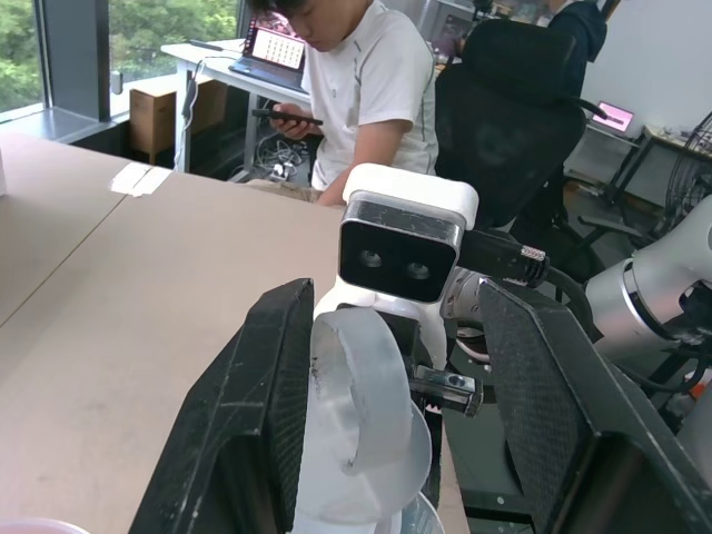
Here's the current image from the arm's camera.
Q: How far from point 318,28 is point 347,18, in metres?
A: Roughly 0.064 metres.
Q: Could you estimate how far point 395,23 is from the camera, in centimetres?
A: Around 92.1 centimetres.
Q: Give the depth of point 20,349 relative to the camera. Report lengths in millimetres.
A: Depth: 339 millimetres.
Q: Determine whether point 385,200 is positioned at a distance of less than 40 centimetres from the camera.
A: Yes.
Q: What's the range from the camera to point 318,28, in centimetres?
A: Somewhere near 90.7 centimetres.
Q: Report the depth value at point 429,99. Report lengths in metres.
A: 1.011 metres from the camera.
